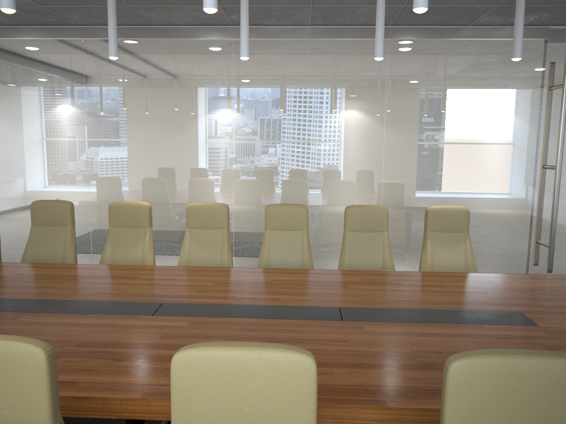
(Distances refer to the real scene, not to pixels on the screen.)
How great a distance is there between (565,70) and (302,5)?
339 cm

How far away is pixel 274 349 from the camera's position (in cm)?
144

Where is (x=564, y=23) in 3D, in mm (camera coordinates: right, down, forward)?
(3448, -2316, 6014)

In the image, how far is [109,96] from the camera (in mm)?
6553

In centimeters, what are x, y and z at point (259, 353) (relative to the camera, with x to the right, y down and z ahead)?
(-7, 41, 143)

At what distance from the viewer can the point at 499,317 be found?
3183mm

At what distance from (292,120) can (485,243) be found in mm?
3071

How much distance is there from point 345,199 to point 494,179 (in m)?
1.98

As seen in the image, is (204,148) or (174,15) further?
(204,148)

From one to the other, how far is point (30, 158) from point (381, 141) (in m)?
4.78

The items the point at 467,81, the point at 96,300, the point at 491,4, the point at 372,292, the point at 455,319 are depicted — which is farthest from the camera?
the point at 467,81

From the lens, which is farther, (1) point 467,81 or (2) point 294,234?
(1) point 467,81

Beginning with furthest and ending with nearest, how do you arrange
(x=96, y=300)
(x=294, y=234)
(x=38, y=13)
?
(x=38, y=13)
(x=294, y=234)
(x=96, y=300)

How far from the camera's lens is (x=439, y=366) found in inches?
97.1

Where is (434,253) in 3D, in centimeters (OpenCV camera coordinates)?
(150, 41, 486)

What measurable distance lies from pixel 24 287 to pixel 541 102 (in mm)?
6209

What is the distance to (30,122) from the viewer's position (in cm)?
665

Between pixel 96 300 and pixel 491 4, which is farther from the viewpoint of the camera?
pixel 491 4

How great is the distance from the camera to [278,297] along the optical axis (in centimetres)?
356

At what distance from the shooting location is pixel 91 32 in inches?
253

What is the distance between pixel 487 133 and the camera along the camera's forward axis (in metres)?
6.39

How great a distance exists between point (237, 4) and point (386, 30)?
2.03 metres

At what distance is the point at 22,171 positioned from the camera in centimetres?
675
